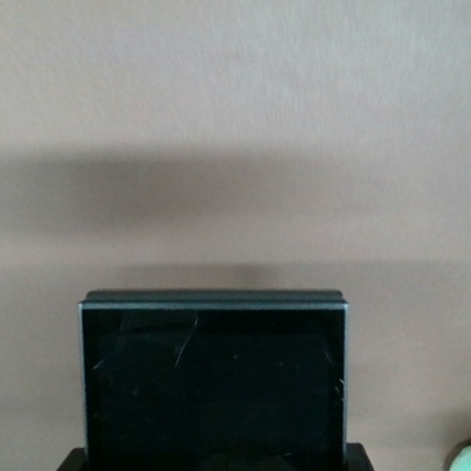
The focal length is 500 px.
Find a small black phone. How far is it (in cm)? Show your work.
Location: (214, 389)
Edges: (86, 438), (345, 438)
Size in the image = 345 − 86 = 259 px
Physical size ≈ 7.0 cm
Distance from the camera = focal length × physical size ÷ size in the image = 500 × 7.0 ÷ 259 = 13.5 cm
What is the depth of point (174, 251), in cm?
19.5
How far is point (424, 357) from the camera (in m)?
0.209
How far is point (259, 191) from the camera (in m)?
0.188
